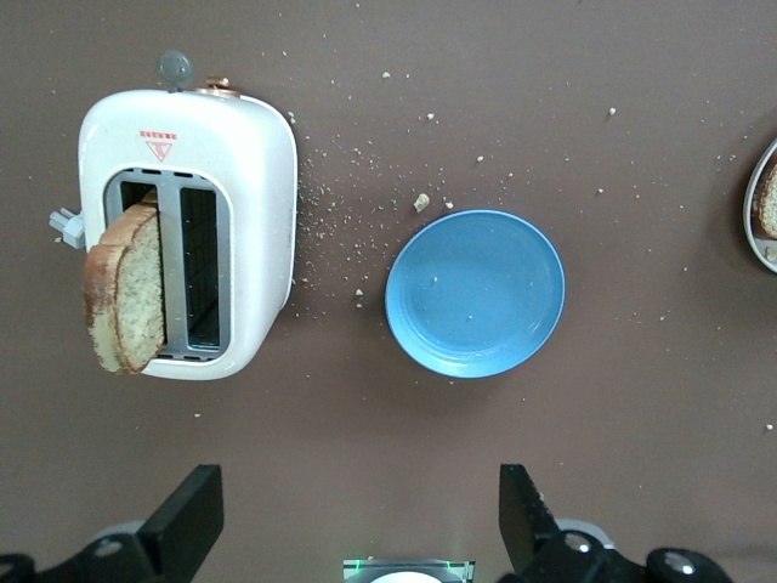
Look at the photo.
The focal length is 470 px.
Along the gripper's forward direction, how far do the fingertips have left to the toaster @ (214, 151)? (in centimetres) Leave out the unit.
16.9

What is the vertical displacement of the blue plate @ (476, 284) from the gripper axis in the tool frame? (in centimetres) Leave out the unit. Count down as positive.
-4.3

Whether the toaster is to the gripper's right.
no

I need the approach-axis distance from the fingertips to the blue plate. (in centimetres) Leave out the unit.
37.3

